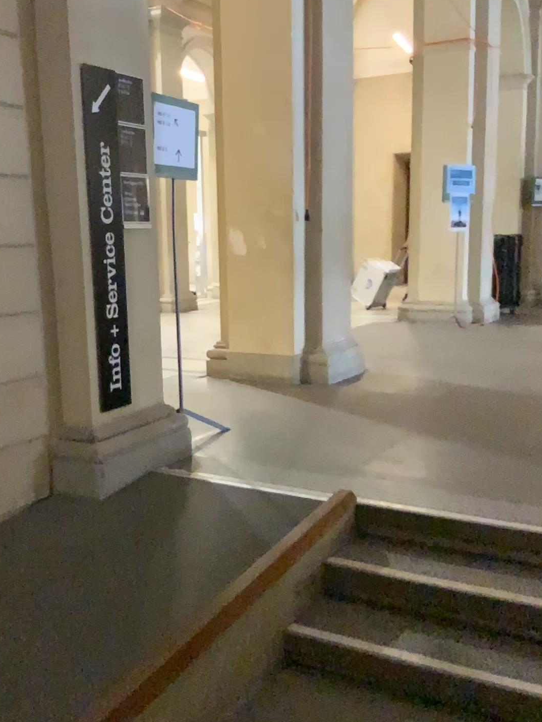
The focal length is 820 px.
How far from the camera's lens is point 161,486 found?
3.70m

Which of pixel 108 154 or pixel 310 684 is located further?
pixel 108 154

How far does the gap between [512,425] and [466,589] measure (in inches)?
69.0

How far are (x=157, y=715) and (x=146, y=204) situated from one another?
7.83 feet

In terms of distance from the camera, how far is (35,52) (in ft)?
11.0

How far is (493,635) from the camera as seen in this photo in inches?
112

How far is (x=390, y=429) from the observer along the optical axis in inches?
173

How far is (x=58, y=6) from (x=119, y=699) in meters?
2.68

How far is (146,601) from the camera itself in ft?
8.78

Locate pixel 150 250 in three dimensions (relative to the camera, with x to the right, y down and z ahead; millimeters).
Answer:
(-576, -528, 3890)

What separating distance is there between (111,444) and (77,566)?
2.57 ft

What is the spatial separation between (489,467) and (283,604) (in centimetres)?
144

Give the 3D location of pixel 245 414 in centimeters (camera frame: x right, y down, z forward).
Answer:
(-15, 31, 470)

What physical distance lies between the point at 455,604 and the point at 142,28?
9.26 feet

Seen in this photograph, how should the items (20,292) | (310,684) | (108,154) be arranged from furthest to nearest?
(108,154)
(20,292)
(310,684)

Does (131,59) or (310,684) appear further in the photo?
(131,59)

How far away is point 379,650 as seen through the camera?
8.86ft

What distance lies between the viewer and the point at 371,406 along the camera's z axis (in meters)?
4.72

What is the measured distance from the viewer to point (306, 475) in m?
3.90

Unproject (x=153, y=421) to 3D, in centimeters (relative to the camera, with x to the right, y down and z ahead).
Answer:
(-57, 30, 396)

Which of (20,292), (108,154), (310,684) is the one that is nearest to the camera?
(310,684)

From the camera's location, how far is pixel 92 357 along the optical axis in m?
3.58
